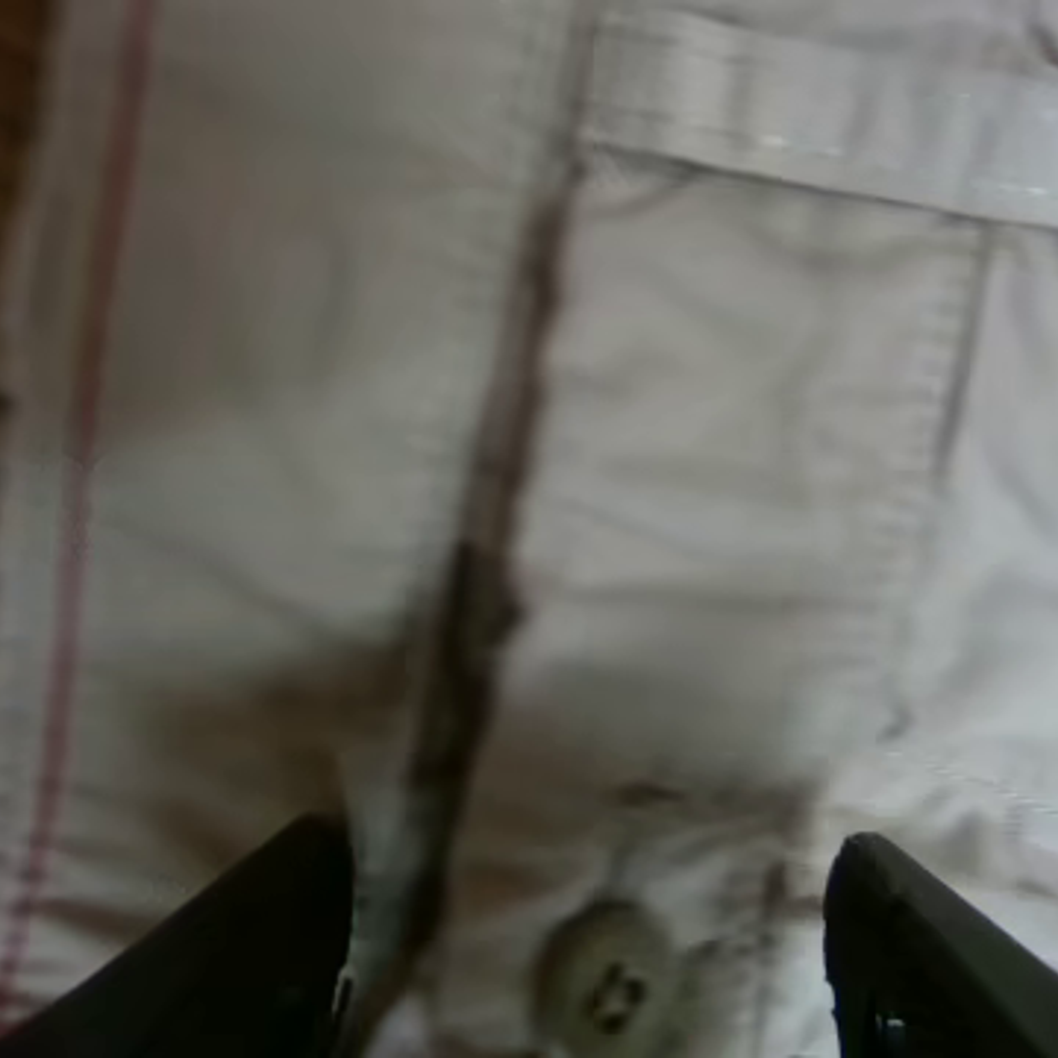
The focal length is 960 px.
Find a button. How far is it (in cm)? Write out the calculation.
Position in the image: (609, 965)
Endpoints: (539, 980), (677, 980)
Apparent span = 677 - 539 = 138 px
True span ≈ 1.5 cm
Depth = focal length · true span / apparent span = 960 · 1.5 / 138 = 10.4 cm
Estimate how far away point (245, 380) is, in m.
0.087
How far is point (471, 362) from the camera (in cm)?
9.2
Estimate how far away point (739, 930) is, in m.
0.104
